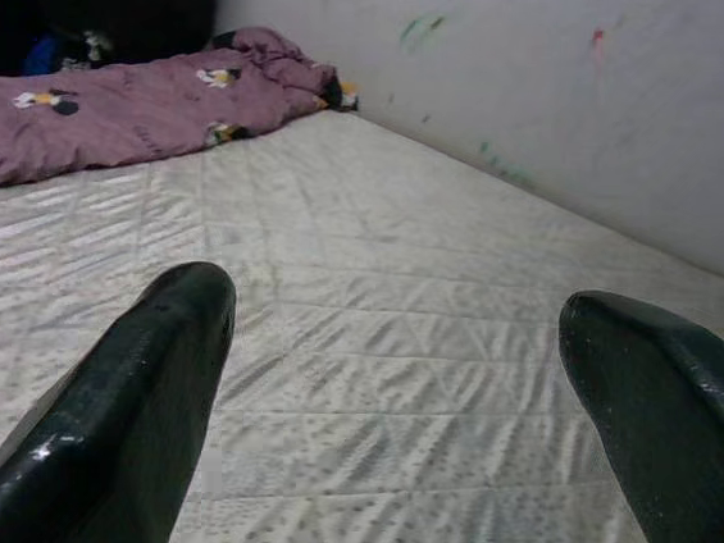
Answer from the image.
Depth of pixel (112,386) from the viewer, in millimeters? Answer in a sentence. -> The distance from the camera to pixel (112,386) is 62 mm.
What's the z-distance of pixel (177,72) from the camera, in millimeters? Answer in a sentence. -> Relative to the camera, pixel (177,72) sits at a depth of 1303 mm.
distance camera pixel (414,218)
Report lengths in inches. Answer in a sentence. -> The range from the camera to pixel (414,218) is 41.0 in.
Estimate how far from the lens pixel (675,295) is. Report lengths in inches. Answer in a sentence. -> Pixel (675,295) has a depth from the camera of 41.4 in.
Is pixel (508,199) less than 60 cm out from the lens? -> no
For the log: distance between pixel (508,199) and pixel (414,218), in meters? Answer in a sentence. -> Measured in 3D, the distance from pixel (508,199) to pixel (414,218) is 0.338 m.
